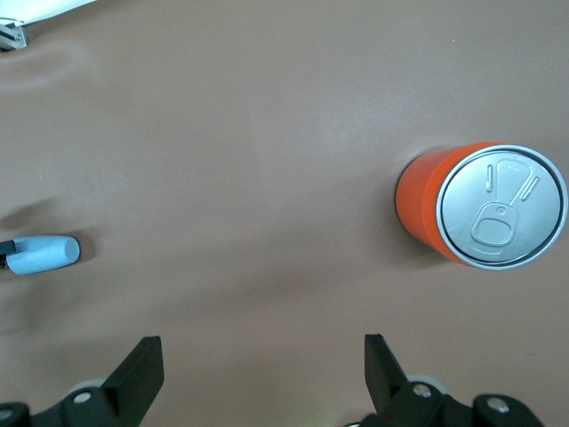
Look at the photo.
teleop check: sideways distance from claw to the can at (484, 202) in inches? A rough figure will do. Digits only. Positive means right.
11

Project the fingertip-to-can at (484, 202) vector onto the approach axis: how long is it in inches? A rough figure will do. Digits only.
11

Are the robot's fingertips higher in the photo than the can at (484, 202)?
no

